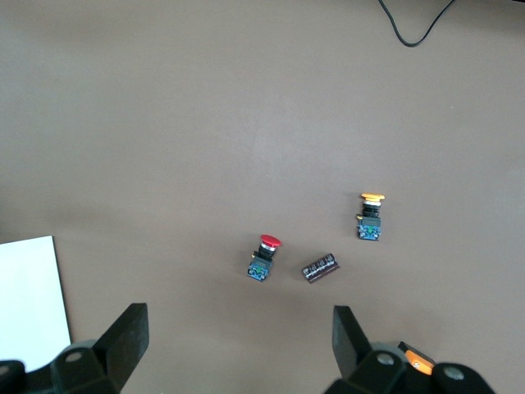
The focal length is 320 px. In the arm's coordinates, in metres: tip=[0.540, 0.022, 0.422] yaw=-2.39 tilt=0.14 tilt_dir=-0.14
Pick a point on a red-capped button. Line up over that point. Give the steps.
Red-capped button: at (271, 241)
Where the gripper would land: (276, 228)
Error right in the picture ≈ -0.009 m
Error up in the picture ≈ -0.022 m
Picture right, in the arm's axes = (cos(yaw), sin(yaw)) = (cos(-2.39), sin(-2.39)) = (-0.731, -0.683)
Picture up, in the arm's axes = (-sin(yaw), cos(yaw)) = (0.683, -0.731)
Move = error right · picture right + error up · picture up = -0.009 · (-0.731, -0.683) + (-0.022) · (0.683, -0.731) = (-0.008, 0.022) m
New position = tip + move = (0.540, 0.022) + (-0.008, 0.022) = (0.532, 0.044) m
Length of the move = √((-0.008)² + 0.022²) = 0.023 m
Lined up to begin with (within 0.02 m)? 0.023 ≥ 0.02, so no
